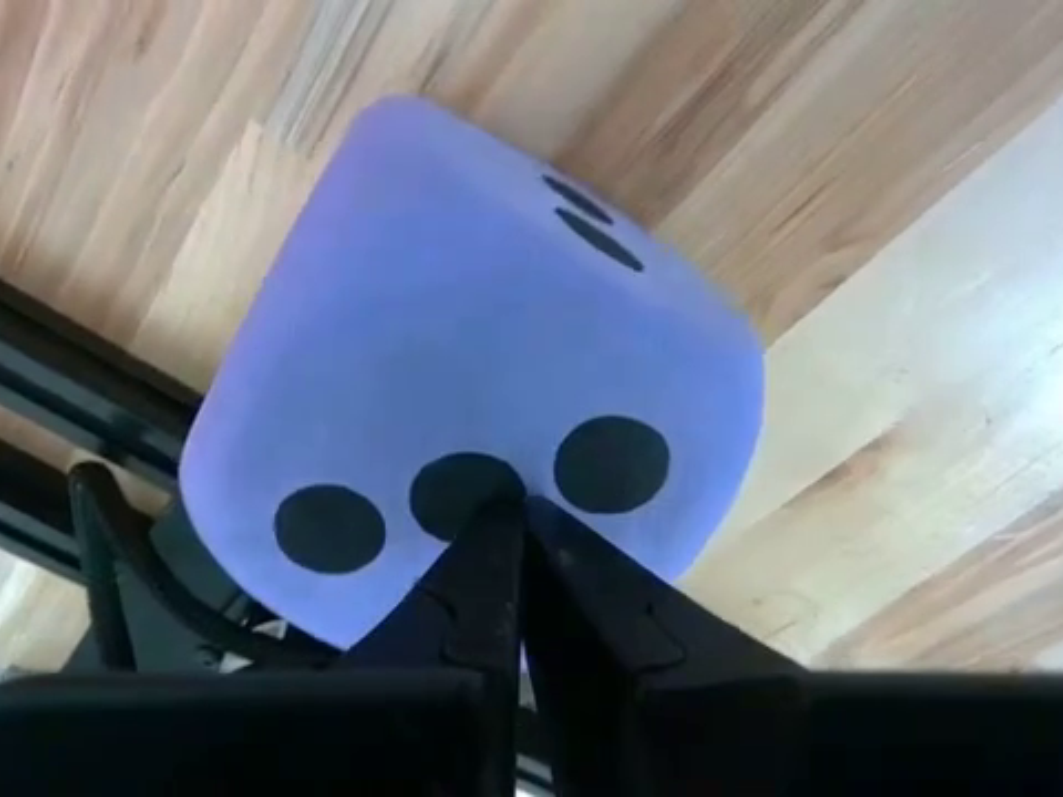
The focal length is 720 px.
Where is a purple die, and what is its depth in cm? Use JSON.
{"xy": [488, 353], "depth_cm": 9.7}
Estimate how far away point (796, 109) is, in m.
0.148
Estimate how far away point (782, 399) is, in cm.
18.7
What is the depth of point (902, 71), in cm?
14.3
